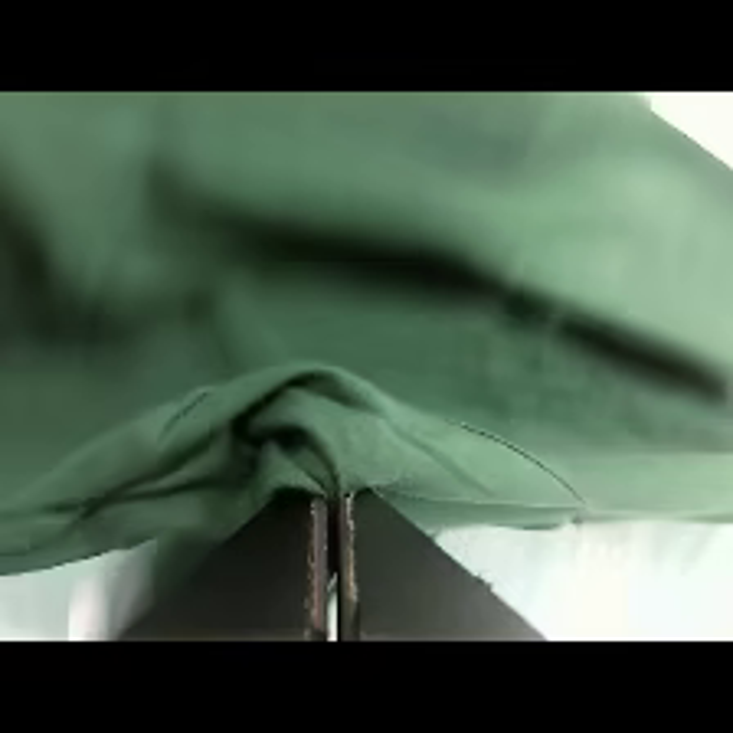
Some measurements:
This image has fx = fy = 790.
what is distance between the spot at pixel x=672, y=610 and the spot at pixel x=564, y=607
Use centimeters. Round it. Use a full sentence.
Taking depth into account, the spot at pixel x=672, y=610 and the spot at pixel x=564, y=607 are 14 cm apart.
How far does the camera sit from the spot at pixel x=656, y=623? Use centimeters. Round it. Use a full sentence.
As far as I can tell, the spot at pixel x=656, y=623 is 51 cm from the camera.
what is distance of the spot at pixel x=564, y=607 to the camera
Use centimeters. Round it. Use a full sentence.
The distance from the camera to the spot at pixel x=564, y=607 is 44 cm.
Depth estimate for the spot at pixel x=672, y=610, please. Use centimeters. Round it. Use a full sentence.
In camera coordinates, the spot at pixel x=672, y=610 has a depth of 53 cm.
